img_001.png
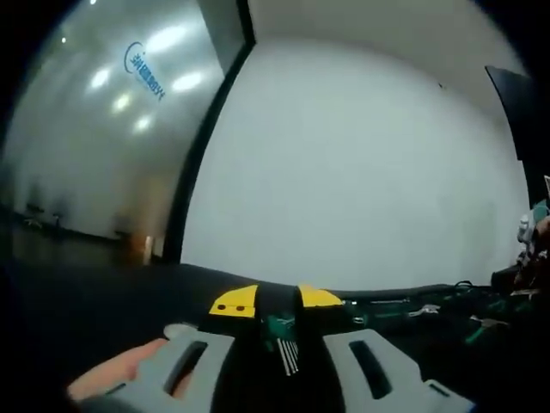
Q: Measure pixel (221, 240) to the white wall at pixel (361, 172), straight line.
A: It comes to 60.9 centimeters.
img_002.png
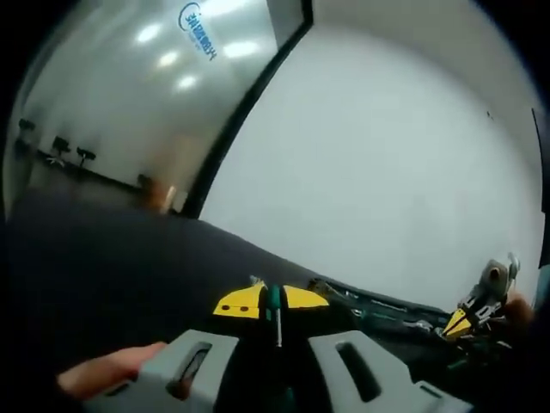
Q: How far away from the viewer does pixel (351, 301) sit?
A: Looks like 26.7 centimeters.
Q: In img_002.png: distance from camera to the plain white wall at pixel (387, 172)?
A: Roughly 63.3 centimeters.
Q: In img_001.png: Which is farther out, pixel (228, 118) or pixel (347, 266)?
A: pixel (228, 118)
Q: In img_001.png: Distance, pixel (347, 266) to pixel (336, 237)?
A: roughly 11.7 centimeters
